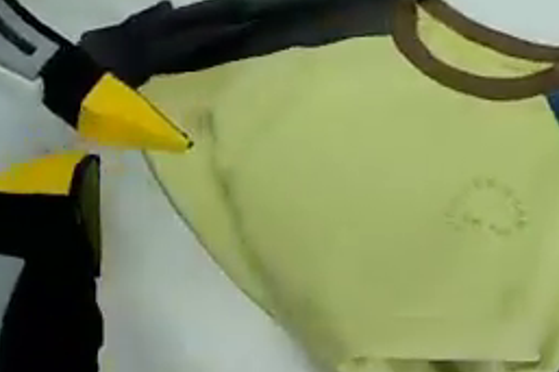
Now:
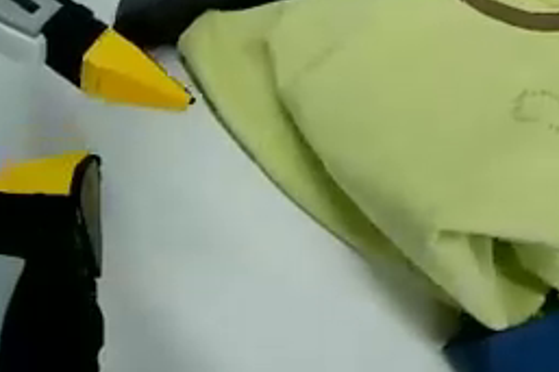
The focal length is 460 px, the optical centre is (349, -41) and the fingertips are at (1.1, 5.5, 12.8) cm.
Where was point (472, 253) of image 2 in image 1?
[391, 370]
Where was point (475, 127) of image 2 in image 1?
[415, 224]
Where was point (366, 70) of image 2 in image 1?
[309, 149]
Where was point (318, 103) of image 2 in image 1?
[259, 186]
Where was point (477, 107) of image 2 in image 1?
[419, 200]
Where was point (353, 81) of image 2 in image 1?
[295, 161]
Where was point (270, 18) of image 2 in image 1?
[216, 84]
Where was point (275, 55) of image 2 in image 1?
[218, 127]
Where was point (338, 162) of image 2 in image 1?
[275, 257]
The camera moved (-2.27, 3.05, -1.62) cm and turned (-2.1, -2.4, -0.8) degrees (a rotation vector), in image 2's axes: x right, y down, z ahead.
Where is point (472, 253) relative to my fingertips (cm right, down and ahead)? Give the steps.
Same point in image 1: (391, 370)
Lens distortion: too large to triangulate
Depth by eye ~ 11.9 cm
Right of the camera ~ 3.8 cm
Down from the camera ~ 9.2 cm
Offset = (right, down, depth) - fingertips = (3.8, 9.2, 11.9) - (1.1, 5.5, 12.8) = (2.7, 3.7, -0.9) cm
Is that point where the fingertips would close? no
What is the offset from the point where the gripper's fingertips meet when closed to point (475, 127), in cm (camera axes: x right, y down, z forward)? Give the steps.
Same point in image 1: (415, 224)
Lens distortion: too large to triangulate
Depth by eye ~ 17.5 cm
Right of the camera ~ 5.1 cm
Down from the camera ~ 6.9 cm
Offset = (right, down, depth) - fingertips = (5.1, 6.9, 17.5) - (1.1, 5.5, 12.8) = (4.0, 1.4, 4.7) cm
Is that point where the fingertips would close? no
